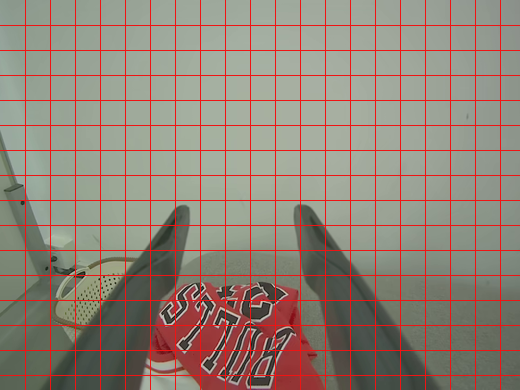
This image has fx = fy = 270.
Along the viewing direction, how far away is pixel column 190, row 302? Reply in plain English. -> Approximately 27.1 cm.
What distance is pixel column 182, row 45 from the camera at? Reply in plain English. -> That's 51.0 cm.
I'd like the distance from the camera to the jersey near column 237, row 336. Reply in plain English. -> The camera is 24.6 cm from the jersey near column 237, row 336.
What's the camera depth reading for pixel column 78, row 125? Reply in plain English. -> I'd say 60.0 cm.
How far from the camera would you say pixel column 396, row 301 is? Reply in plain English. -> Roughly 35.9 cm.
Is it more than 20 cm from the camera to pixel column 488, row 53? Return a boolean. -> true
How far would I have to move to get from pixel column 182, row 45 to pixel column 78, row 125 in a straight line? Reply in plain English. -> About 32.9 cm.
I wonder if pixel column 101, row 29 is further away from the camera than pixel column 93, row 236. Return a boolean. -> false
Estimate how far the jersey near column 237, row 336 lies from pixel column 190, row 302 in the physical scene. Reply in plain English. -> Roughly 6.2 cm.
